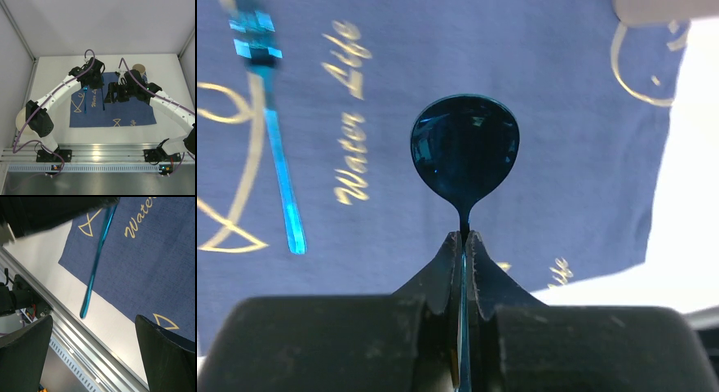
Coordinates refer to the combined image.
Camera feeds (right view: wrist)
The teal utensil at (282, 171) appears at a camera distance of 10.8 inches.
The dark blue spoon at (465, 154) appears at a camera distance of 5.0 inches.
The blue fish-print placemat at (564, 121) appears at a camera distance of 13.7 inches.
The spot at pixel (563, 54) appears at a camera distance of 12.8 inches.
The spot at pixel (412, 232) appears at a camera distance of 13.1 inches.
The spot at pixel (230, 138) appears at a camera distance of 10.1 inches.
